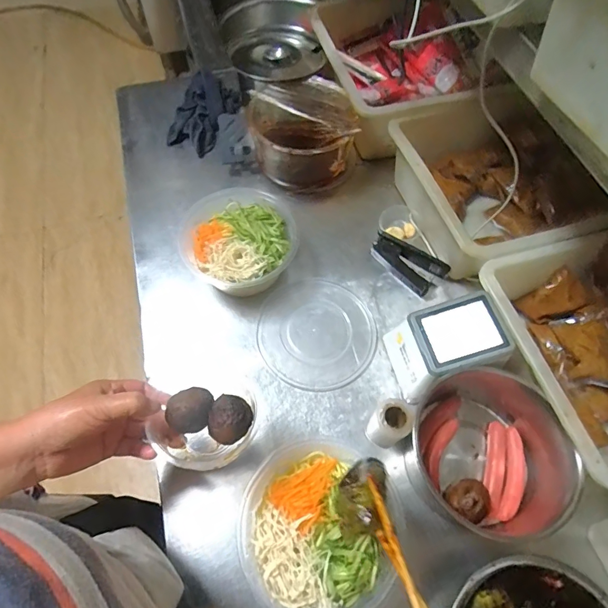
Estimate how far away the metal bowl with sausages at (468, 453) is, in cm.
47.4
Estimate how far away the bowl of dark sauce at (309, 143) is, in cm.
68.6
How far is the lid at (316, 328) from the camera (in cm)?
57.8
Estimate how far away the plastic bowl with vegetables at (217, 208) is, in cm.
60.1
